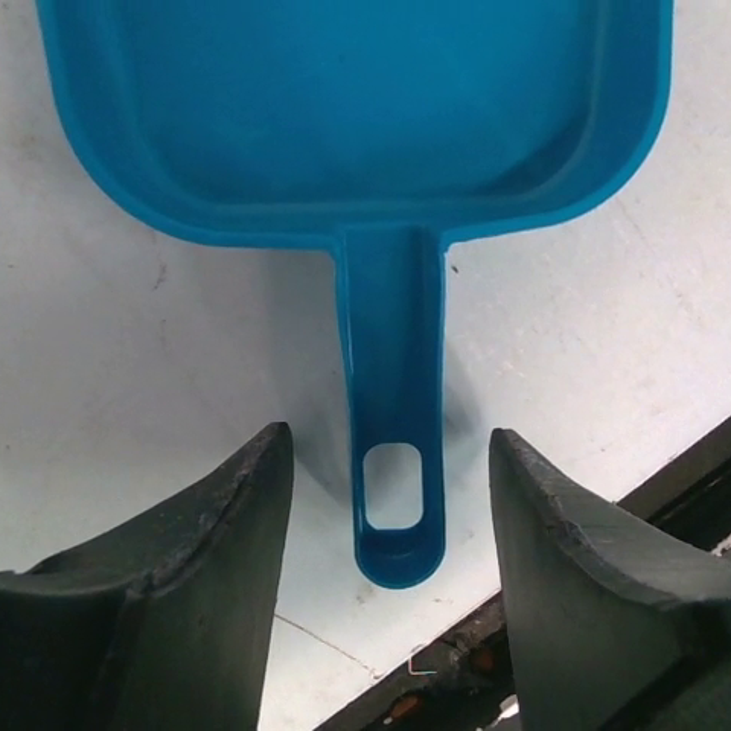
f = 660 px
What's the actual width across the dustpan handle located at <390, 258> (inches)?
0.8 in
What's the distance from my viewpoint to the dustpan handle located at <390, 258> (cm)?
13.3 cm
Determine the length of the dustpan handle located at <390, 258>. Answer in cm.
8.1 cm
